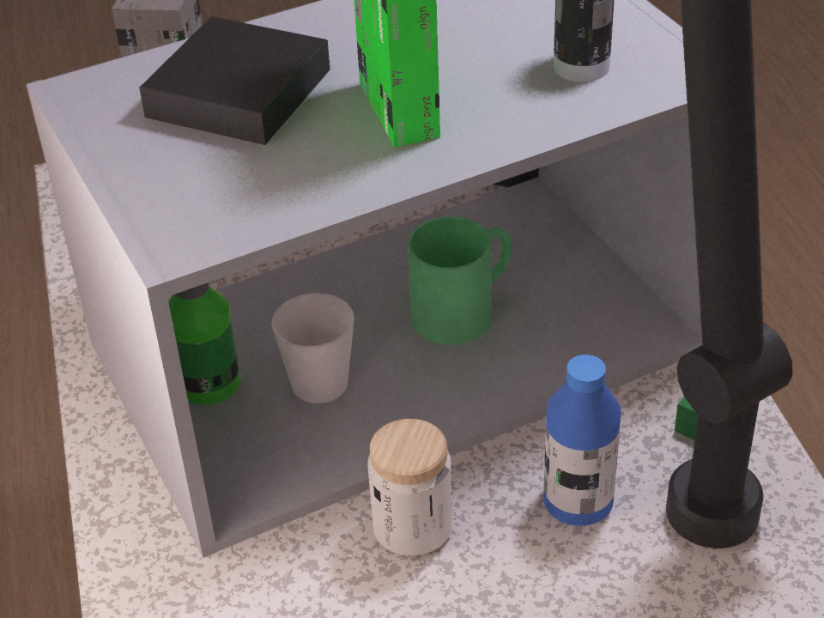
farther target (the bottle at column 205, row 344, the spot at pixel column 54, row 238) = the spot at pixel column 54, row 238
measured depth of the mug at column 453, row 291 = 131.7 cm
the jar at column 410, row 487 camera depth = 113.4 cm
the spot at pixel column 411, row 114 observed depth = 110.3 cm
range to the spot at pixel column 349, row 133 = 113.5 cm
